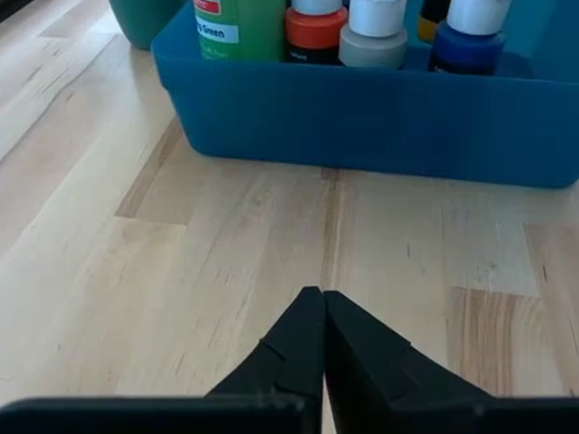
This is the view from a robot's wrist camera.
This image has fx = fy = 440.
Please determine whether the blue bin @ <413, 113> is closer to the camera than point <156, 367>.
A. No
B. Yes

A.

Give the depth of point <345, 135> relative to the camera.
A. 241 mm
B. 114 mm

A.

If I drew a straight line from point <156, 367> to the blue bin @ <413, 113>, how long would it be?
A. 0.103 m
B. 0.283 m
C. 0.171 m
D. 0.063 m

C.

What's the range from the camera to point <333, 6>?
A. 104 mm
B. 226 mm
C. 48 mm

B.

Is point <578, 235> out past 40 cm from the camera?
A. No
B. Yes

A.

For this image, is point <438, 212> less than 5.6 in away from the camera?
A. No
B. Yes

A.

